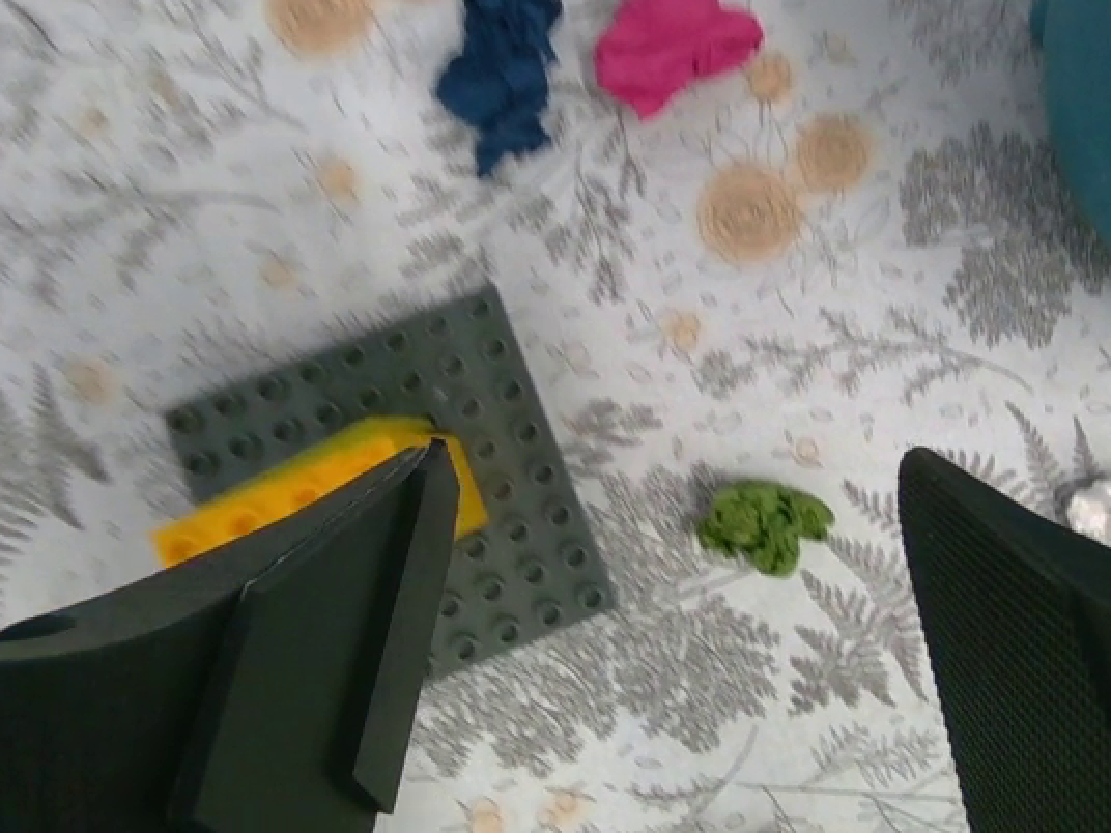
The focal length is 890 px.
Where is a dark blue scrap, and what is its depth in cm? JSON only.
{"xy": [498, 67], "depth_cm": 32.9}
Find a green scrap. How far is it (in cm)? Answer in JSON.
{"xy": [759, 527], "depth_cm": 32.0}
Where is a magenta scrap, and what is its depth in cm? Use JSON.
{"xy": [672, 40], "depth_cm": 32.5}
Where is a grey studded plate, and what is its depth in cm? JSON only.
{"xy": [486, 398], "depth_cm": 32.6}
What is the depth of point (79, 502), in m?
0.322
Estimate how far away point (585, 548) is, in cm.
32.6
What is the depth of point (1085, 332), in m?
0.353
